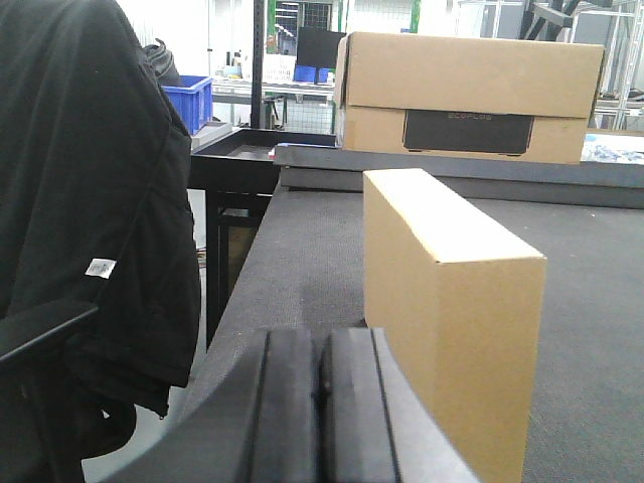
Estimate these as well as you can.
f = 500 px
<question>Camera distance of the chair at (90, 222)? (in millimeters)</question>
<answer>I'd say 804mm.</answer>
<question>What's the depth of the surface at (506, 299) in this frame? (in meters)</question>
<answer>The surface at (506, 299) sits about 0.25m away.</answer>
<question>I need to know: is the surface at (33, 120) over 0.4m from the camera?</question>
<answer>yep</answer>
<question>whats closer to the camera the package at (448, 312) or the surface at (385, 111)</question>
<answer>The package at (448, 312), by the look of it.</answer>
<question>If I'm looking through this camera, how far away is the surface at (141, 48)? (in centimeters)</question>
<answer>I'd say 87cm.</answer>
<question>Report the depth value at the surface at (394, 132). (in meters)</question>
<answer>The camera is 0.97m from the surface at (394, 132).</answer>
